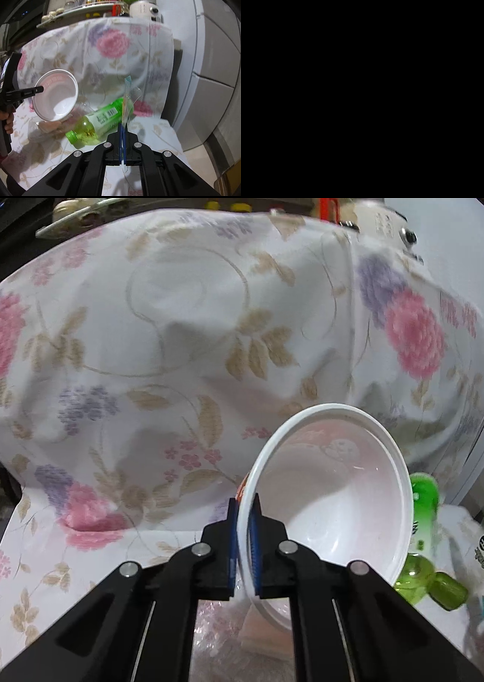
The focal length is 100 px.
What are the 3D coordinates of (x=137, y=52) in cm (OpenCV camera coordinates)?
(5.4, -14.6, 27.7)

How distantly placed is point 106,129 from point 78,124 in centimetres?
7.1

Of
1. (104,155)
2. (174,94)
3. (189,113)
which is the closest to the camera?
(104,155)

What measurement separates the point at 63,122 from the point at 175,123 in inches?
19.89

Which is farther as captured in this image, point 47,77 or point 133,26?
point 133,26

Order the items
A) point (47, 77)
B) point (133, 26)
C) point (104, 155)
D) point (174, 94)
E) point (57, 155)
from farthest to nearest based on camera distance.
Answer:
point (174, 94)
point (133, 26)
point (47, 77)
point (57, 155)
point (104, 155)

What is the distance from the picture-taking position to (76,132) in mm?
194

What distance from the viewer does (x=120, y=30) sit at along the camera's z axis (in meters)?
0.266

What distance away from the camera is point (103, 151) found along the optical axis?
69 millimetres

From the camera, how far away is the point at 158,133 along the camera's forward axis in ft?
0.782

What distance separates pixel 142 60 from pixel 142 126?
20.6 cm

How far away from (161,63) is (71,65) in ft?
1.000

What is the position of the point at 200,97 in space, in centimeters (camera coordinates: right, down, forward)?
(34.9, -0.6, 31.0)

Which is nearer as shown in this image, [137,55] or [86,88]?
[137,55]

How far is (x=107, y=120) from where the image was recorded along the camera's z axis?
0.232 m

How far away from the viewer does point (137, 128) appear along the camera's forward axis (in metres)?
0.267

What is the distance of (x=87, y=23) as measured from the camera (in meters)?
0.261

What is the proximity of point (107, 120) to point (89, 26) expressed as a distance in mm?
327

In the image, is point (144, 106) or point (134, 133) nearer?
point (134, 133)

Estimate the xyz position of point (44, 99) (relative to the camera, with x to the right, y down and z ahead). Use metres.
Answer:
(-0.234, 0.003, 0.223)

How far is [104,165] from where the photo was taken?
60 millimetres

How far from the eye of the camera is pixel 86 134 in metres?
0.210

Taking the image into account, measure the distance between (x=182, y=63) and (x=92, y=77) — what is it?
16.30 inches
